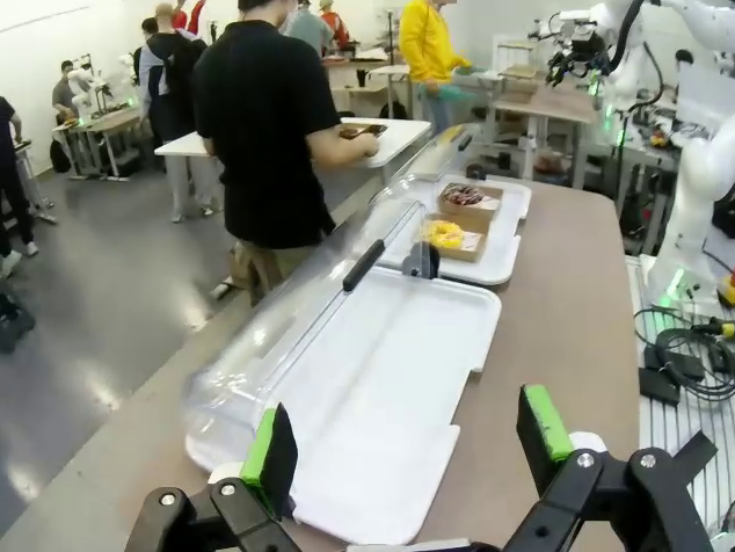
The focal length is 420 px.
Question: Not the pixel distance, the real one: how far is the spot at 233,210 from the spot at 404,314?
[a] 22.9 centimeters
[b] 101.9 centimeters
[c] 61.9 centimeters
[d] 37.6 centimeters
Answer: [c]

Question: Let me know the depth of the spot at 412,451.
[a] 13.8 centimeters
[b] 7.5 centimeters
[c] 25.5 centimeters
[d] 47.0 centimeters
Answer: [d]

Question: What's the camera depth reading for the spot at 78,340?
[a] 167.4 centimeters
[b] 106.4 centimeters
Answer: [a]

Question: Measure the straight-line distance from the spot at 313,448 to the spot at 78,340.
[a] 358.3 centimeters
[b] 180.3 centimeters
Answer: [b]

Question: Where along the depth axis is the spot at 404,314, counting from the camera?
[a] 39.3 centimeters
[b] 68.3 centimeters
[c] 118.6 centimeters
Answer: [b]

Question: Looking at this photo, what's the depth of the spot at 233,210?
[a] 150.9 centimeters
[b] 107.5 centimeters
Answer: [b]

